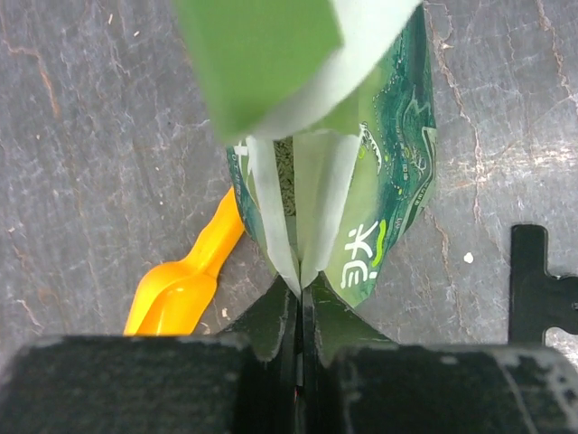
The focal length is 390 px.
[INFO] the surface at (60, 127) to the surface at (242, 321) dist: 414 mm
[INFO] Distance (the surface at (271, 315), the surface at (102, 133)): 370 mm
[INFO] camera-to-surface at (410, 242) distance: 290 mm
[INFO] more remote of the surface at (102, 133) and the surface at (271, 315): the surface at (102, 133)
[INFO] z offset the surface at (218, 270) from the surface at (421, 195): 119 mm
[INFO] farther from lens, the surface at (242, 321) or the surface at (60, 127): the surface at (60, 127)
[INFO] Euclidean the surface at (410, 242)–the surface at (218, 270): 153 mm
